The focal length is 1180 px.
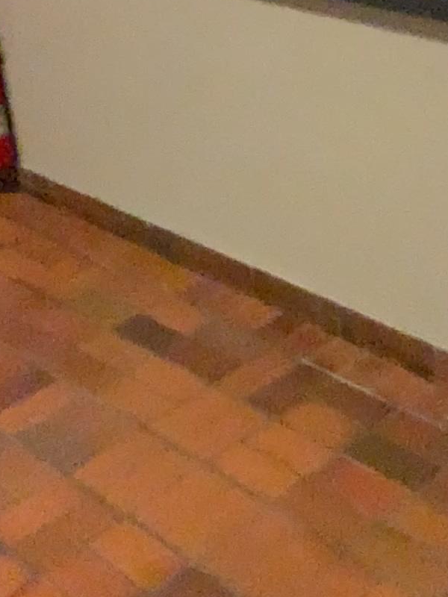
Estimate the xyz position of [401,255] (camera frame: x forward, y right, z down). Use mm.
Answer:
(2598, 393, -94)

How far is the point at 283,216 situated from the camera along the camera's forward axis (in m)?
2.86

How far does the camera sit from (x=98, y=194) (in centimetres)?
348

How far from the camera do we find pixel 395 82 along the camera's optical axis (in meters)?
2.40

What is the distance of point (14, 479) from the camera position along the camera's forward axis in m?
2.54

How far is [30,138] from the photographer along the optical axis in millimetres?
3673

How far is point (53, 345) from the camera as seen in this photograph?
298cm

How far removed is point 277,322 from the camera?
2.95m

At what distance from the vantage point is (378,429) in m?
2.55

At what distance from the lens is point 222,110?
2.88 meters
